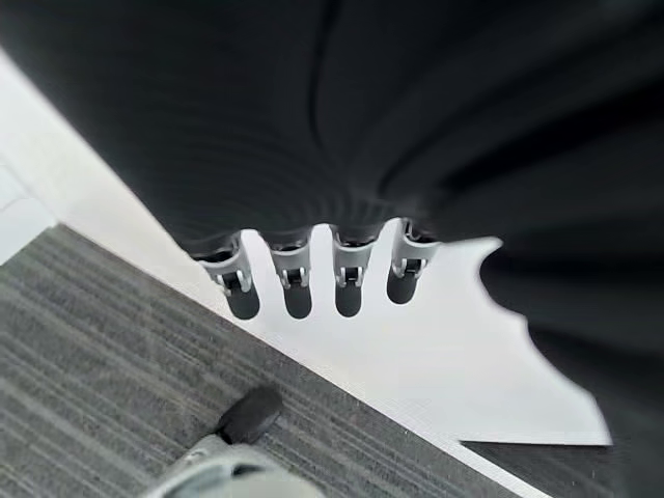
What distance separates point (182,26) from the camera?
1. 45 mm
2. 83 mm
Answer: 1
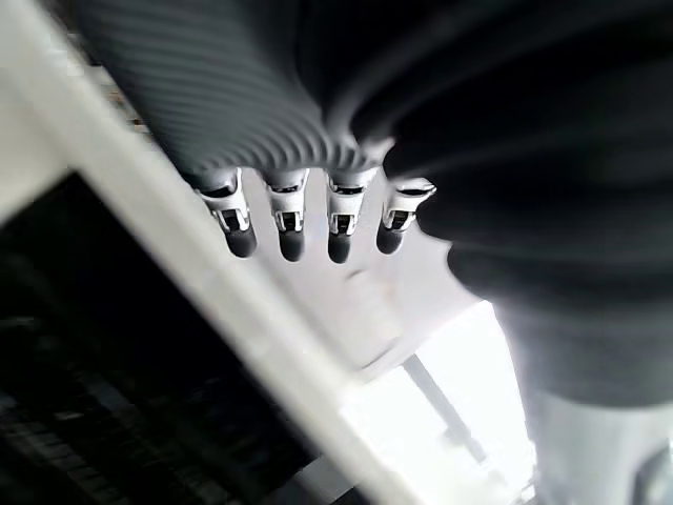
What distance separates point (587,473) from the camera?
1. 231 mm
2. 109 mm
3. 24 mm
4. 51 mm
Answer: 2
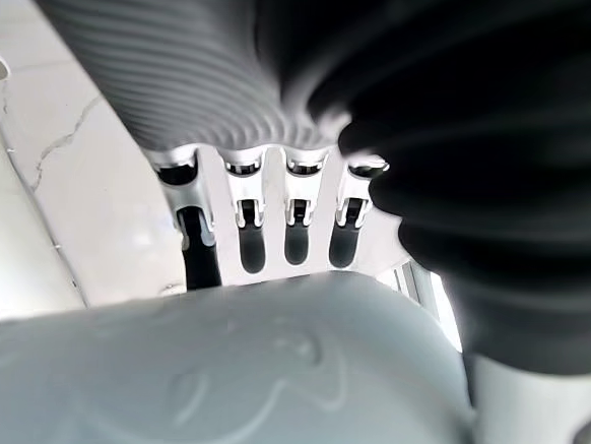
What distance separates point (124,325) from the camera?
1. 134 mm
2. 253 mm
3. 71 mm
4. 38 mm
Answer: 3
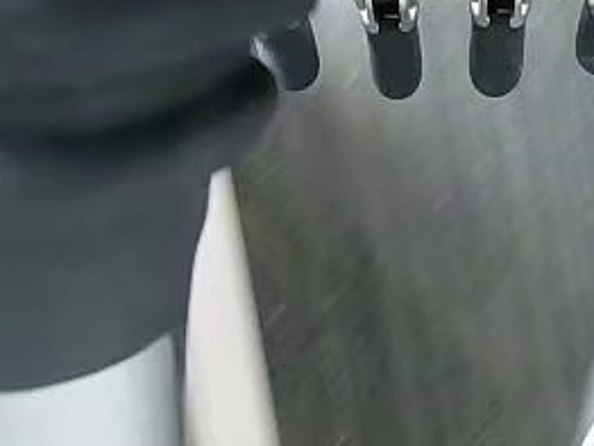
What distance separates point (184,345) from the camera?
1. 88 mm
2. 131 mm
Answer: 1
